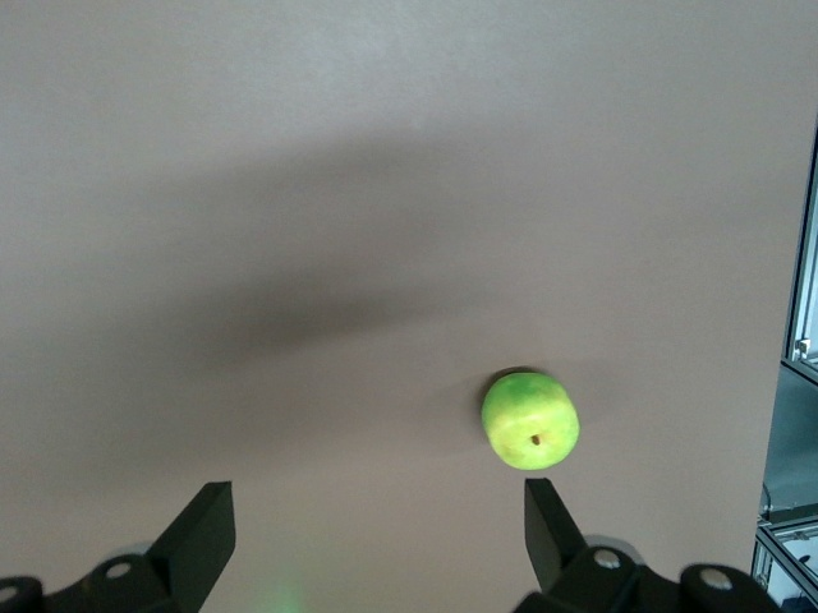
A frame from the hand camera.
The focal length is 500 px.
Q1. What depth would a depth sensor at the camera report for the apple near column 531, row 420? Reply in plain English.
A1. 409 mm or so.

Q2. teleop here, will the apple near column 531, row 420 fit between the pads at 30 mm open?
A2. no

